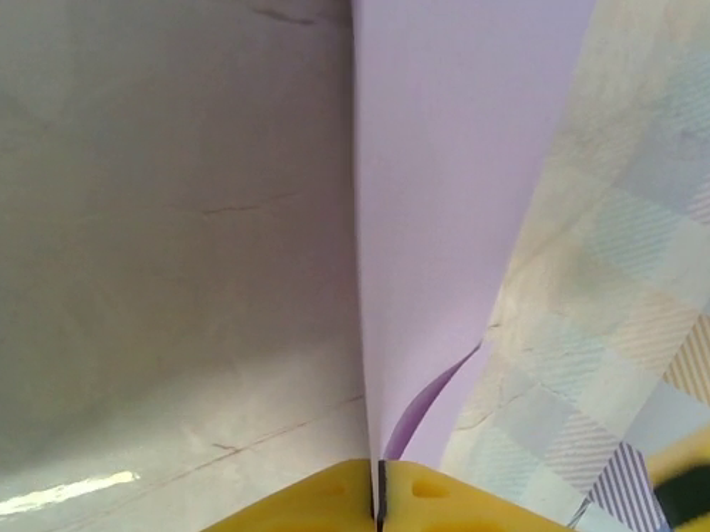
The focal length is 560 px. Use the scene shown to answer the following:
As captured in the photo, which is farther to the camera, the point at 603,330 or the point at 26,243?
the point at 603,330

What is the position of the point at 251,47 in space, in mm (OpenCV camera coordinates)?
(-13, -28, 72)

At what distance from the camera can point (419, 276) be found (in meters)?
0.129

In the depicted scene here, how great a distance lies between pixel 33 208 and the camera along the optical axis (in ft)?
0.207

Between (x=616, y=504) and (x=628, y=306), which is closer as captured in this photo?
(x=628, y=306)

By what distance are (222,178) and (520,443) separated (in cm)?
24.2

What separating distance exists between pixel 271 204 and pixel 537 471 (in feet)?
1.030

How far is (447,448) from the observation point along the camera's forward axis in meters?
0.199

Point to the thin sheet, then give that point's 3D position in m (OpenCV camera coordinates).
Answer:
[468,151], at (0.024, -0.024, 0.119)

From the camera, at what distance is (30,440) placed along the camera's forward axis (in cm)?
7.7

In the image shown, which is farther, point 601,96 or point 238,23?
point 601,96

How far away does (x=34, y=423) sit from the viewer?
0.076 meters

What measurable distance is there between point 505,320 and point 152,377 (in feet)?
0.401

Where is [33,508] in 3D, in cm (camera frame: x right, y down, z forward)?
(-4.7, 3.6, 8.2)

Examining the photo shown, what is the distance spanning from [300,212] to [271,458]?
59 millimetres

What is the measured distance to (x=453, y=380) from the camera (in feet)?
0.565

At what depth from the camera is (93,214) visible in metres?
0.068

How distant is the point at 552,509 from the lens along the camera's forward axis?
0.478 metres
